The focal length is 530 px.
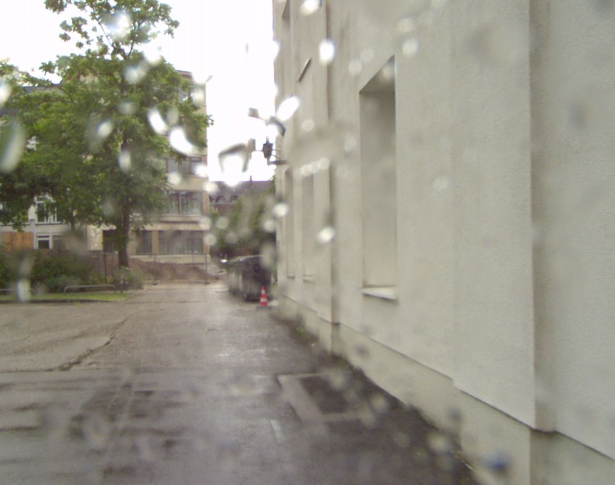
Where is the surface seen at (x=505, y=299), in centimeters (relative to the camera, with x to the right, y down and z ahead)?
(104, 32, 324)

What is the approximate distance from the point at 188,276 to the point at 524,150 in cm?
3919

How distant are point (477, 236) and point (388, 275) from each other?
2.87 metres

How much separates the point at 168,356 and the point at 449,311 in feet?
17.4

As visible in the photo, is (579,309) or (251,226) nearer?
(579,309)

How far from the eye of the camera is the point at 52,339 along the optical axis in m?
9.67

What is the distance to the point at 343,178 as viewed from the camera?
23.1ft

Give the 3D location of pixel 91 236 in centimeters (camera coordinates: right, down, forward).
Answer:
(-2081, -59, 4785)

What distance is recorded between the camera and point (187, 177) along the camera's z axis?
5448 cm

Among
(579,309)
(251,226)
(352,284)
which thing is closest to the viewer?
(579,309)

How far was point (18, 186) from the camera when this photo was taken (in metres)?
21.3

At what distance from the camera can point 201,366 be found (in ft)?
24.5

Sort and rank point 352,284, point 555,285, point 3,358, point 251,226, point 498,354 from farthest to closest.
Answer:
point 251,226 → point 3,358 → point 352,284 → point 498,354 → point 555,285

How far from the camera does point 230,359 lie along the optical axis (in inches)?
318

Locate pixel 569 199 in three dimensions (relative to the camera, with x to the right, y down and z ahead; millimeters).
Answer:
(1202, -199, 2887)

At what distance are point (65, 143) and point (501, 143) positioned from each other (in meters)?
26.0

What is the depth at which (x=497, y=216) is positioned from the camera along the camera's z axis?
3.32 meters

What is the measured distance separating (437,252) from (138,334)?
7.73 m

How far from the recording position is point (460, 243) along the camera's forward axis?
373cm

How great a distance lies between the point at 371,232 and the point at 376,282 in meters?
0.57

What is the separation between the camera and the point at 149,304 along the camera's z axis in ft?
54.0

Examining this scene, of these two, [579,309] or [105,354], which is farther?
[105,354]
